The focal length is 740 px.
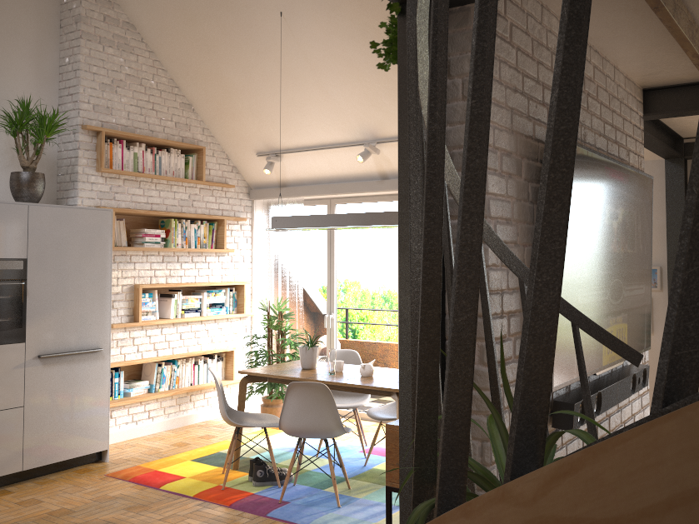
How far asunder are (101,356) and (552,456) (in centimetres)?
496

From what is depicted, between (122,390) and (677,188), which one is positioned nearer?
(677,188)

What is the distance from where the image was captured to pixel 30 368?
17.2ft

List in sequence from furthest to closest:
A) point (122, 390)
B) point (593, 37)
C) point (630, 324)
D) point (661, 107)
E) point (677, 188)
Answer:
1. point (122, 390)
2. point (677, 188)
3. point (661, 107)
4. point (630, 324)
5. point (593, 37)

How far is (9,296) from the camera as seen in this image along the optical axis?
511 centimetres

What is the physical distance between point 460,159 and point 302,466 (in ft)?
13.3

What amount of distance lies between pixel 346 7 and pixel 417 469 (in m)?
4.90

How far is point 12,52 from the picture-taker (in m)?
5.93

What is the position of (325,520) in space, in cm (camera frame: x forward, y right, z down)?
(454, -15, 156)

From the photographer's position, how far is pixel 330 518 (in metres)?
4.57

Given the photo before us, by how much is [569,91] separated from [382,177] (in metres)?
6.26

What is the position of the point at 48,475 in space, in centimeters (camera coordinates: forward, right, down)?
(547, -223, 158)

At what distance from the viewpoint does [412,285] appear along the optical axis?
1482 millimetres

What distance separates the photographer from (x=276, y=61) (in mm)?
6356

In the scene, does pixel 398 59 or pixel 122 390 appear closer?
pixel 398 59

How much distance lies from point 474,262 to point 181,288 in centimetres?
674

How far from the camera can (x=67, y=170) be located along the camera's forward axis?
6217 mm

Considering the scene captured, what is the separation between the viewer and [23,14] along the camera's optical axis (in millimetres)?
6004

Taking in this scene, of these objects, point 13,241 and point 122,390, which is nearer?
point 13,241

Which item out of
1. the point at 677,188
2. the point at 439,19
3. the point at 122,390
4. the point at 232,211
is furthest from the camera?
the point at 232,211

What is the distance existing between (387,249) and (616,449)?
6668 mm

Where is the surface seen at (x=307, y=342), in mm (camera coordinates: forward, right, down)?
(5715, -322, 620)

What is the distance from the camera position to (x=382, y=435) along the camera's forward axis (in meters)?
6.85
